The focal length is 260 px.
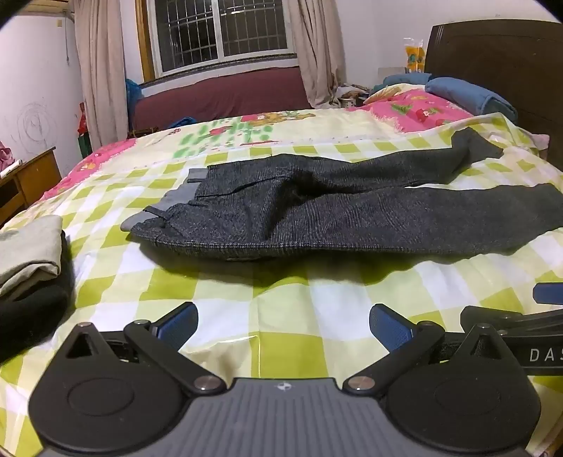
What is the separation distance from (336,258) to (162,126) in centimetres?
218.4

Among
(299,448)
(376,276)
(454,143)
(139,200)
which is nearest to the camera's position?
(299,448)

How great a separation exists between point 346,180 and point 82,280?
0.431 metres

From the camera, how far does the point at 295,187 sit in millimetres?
409

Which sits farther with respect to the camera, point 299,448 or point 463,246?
point 463,246

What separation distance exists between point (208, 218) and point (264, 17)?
8.142 feet

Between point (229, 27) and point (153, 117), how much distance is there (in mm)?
1112

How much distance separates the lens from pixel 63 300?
0.699 feet

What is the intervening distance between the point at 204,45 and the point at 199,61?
0.181 metres

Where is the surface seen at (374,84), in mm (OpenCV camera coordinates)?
(827, -1427, 1967)

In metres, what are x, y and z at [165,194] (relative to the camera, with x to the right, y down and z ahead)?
(-0.216, -0.084, 0.440)

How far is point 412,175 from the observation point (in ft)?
1.470

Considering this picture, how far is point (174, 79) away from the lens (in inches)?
73.26

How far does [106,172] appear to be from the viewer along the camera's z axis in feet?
2.221

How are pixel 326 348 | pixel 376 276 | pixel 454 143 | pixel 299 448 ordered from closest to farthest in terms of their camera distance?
pixel 299 448 < pixel 326 348 < pixel 376 276 < pixel 454 143

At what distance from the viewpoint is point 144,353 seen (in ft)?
0.225

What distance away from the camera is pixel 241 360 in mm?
196

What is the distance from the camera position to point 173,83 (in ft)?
6.153

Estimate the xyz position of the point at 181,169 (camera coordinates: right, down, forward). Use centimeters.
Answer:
(-23.5, -16.6, 55.8)

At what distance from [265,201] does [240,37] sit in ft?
7.840

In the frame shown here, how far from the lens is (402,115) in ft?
2.594

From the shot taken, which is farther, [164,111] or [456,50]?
[164,111]

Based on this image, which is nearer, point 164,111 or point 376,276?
point 376,276
